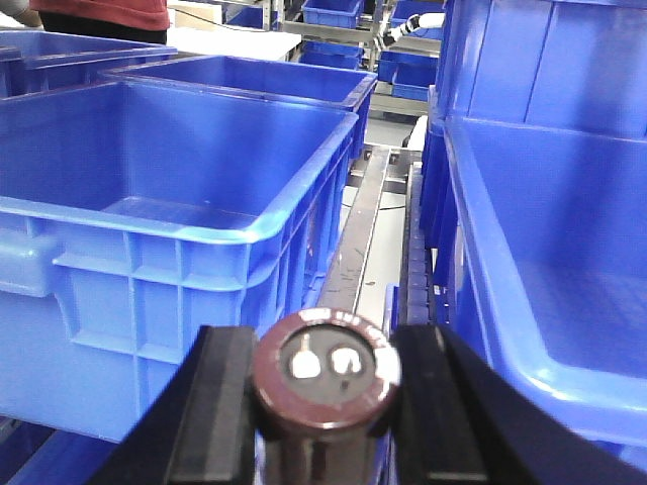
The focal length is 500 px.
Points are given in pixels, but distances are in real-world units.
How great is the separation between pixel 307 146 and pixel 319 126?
0.097 feet

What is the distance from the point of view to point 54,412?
0.313 m

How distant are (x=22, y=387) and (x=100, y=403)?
0.052 meters

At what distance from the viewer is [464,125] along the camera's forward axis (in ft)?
1.947

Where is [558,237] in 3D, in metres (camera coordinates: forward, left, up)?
(0.618, -0.283, -0.015)

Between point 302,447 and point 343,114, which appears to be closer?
point 302,447

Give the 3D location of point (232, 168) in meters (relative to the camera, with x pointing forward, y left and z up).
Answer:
(0.665, 0.121, 0.075)

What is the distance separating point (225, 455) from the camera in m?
0.073

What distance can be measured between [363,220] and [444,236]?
171 mm

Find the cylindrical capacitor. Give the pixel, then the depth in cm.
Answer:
(326, 372), 9.2 cm

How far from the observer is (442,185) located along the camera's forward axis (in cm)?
60.7

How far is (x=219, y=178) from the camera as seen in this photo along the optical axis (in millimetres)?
674

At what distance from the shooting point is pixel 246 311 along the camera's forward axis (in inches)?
10.72

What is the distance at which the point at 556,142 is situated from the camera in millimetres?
580

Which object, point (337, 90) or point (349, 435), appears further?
point (337, 90)

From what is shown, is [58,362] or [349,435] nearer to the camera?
[349,435]

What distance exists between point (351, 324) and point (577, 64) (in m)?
0.568

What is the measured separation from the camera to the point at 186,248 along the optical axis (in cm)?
24.4
